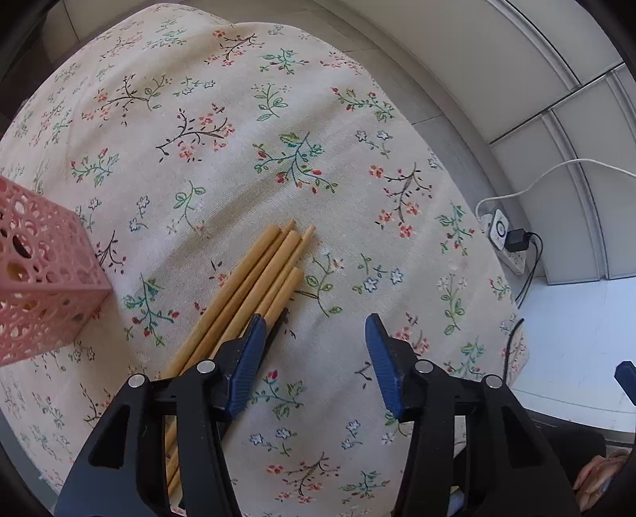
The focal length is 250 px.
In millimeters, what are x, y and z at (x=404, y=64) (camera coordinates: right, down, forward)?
(256, -576, 516)

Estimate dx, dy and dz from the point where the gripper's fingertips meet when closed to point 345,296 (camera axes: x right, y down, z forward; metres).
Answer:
(0.017, -0.013, 0.015)

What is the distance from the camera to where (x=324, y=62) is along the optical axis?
0.165 metres

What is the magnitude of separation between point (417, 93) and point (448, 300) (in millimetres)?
650

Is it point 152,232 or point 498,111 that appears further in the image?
point 498,111

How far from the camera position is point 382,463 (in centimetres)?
13.5

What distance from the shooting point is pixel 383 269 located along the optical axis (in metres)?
0.152

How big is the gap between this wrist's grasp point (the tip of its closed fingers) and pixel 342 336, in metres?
0.022

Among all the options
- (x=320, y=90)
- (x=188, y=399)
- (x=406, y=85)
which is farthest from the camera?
(x=406, y=85)

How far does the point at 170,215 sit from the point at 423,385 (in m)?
0.153

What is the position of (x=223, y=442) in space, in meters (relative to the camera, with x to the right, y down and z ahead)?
(-0.061, 0.118, 0.117)

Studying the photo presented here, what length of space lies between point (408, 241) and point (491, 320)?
0.365 ft

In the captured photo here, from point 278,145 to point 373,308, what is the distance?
0.394ft

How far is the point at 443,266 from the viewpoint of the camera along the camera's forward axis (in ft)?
0.532

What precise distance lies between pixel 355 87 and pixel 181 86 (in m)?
0.142

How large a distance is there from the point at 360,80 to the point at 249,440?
284 millimetres

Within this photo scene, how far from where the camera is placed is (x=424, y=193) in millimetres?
166

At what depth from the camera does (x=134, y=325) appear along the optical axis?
114 millimetres

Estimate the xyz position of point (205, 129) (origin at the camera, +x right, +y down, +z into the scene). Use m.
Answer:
(-0.076, -0.089, 0.137)

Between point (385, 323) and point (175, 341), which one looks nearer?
point (175, 341)

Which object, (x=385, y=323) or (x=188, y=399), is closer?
(x=188, y=399)

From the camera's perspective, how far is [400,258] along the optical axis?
0.509 feet

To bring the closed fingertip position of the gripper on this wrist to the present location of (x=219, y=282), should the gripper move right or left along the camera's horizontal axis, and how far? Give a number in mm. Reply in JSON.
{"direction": "left", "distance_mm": 55}

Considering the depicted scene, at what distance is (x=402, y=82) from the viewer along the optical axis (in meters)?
0.529

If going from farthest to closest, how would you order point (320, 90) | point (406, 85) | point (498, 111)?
1. point (406, 85)
2. point (498, 111)
3. point (320, 90)

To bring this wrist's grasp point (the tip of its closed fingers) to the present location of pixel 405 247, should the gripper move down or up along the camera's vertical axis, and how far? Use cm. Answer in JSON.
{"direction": "up", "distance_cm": 4.3}

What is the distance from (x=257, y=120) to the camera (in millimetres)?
145
